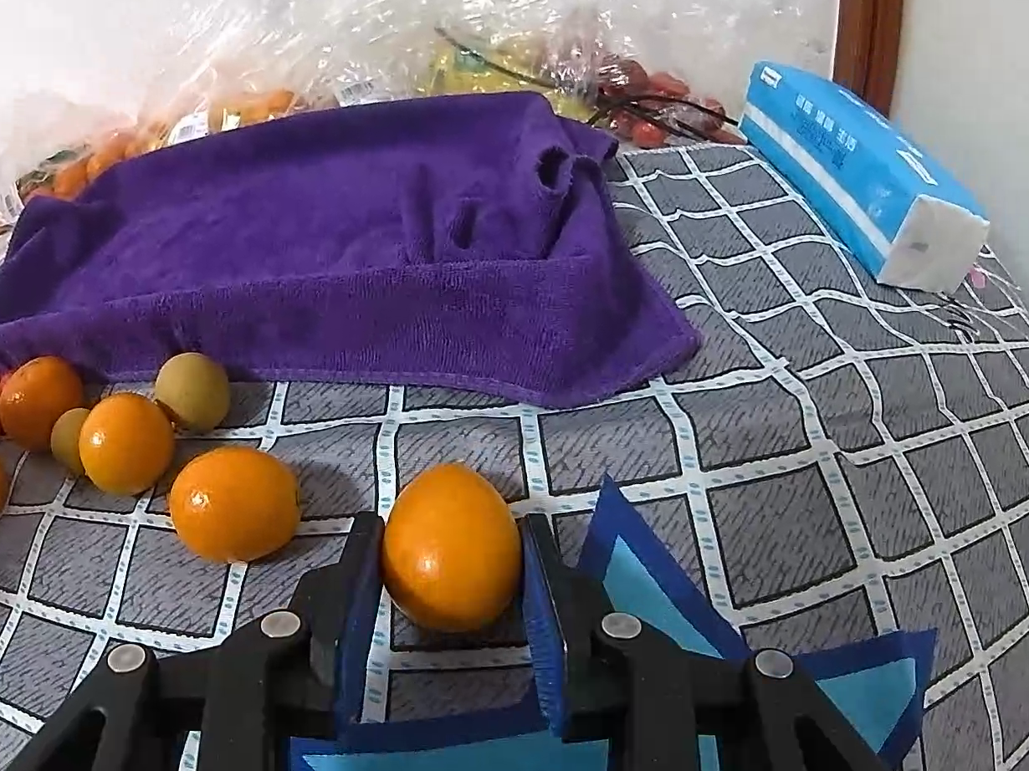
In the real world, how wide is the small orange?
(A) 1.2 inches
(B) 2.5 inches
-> A
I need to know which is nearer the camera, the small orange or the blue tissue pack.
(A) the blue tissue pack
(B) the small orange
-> B
